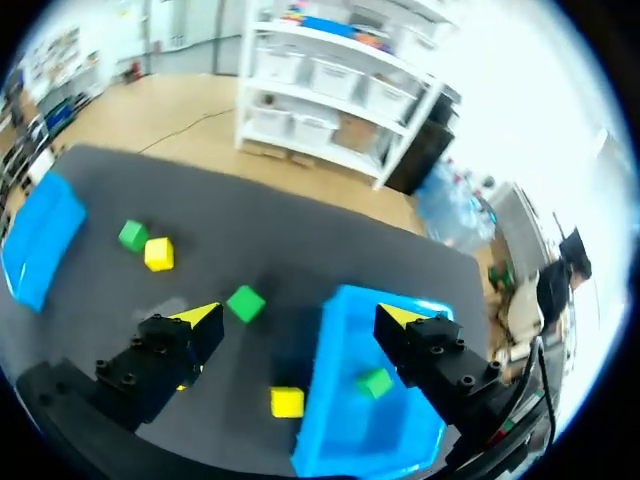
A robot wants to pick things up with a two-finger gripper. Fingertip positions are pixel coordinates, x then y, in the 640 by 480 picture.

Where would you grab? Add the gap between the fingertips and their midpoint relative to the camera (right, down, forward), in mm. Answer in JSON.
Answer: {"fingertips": [[229, 292], [263, 322]], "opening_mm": 54, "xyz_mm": [-71, 87, 229]}

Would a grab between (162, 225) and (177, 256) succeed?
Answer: No

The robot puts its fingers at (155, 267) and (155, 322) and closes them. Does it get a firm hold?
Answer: No

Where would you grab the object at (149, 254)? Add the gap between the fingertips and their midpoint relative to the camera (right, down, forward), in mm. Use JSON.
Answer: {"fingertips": [[145, 270], [176, 241]], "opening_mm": 61, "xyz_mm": [-193, 30, 230]}

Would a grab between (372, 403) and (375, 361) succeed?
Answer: Yes

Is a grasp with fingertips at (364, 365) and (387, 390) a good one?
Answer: Yes

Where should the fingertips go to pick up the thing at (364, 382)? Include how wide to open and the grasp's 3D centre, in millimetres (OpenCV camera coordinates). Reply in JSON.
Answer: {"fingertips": [[367, 405], [379, 360]], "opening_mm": 62, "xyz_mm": [82, 185, 202]}

